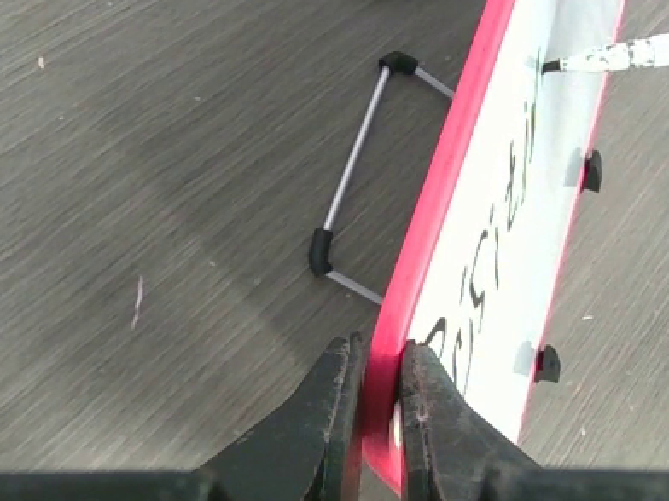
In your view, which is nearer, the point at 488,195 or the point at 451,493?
the point at 451,493

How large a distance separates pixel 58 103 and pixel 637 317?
0.398m

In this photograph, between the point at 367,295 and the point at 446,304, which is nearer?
the point at 446,304

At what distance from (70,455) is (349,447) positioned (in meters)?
0.264

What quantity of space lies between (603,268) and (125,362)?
1.082ft

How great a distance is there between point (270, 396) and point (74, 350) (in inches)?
3.82

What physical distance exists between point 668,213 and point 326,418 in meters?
0.524

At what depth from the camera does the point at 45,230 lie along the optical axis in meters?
0.347

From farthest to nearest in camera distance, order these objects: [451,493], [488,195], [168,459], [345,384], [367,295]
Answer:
[367,295]
[168,459]
[488,195]
[345,384]
[451,493]

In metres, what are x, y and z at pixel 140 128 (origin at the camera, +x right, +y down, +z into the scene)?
(-0.096, -0.061, 0.377)

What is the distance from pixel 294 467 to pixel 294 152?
34.2 cm

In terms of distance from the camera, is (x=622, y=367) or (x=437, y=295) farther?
(x=622, y=367)

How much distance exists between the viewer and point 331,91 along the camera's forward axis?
0.434 metres

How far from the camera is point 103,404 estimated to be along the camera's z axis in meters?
0.342

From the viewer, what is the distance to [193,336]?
14.46 inches

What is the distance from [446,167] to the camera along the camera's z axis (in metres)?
0.157

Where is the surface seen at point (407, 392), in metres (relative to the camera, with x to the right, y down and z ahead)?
(0.011, 0.022, 0.114)

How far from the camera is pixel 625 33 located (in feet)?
1.880

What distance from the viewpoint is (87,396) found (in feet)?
1.115

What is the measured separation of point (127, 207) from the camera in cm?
36.6

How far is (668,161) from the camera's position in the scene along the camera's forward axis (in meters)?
0.566

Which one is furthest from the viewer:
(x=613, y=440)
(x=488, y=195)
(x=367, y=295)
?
(x=613, y=440)

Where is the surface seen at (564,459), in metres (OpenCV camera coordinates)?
(0.147, 0.133, 0.457)
